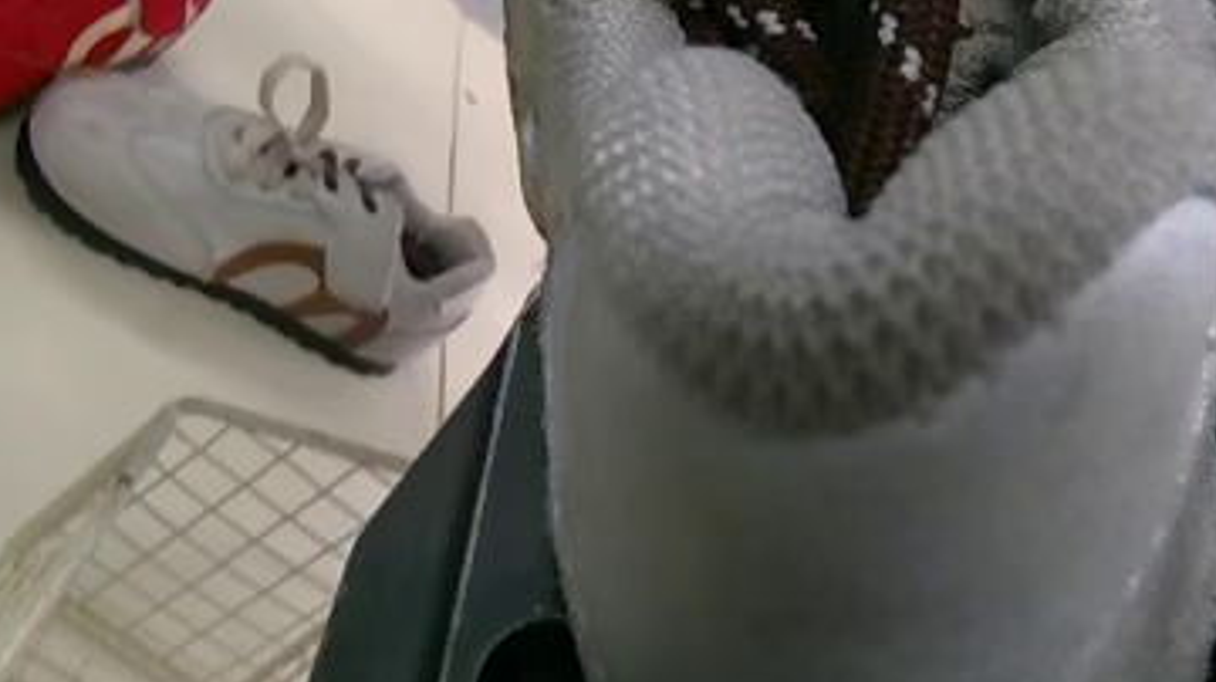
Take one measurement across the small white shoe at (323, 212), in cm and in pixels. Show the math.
Physical span ≈ 15.7 cm
Edge pixels: (56, 88), (479, 284)
Apparent span = √((479 − 56)² + (284 − 88)²) = 466 px
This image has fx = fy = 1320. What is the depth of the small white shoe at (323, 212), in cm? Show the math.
Distance = focal length × physical span ÷ apparent span = 1320 × 15.7 ÷ 466 = 44.5 cm
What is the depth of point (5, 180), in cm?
41.4
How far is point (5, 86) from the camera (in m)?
0.41
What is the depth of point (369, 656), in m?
0.06
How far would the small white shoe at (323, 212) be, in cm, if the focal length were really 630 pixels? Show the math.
Distance = focal length × physical span ÷ apparent span = 630 × 15.7 ÷ 466 = 21.2 cm
